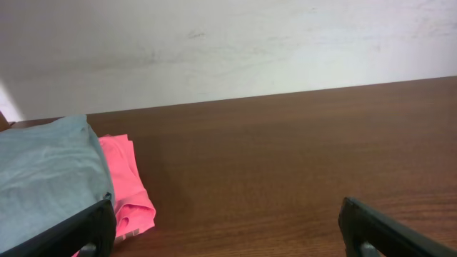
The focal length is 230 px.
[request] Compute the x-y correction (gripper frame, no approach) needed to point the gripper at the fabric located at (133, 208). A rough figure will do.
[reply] Go 0.11 metres left and 0.13 metres down.
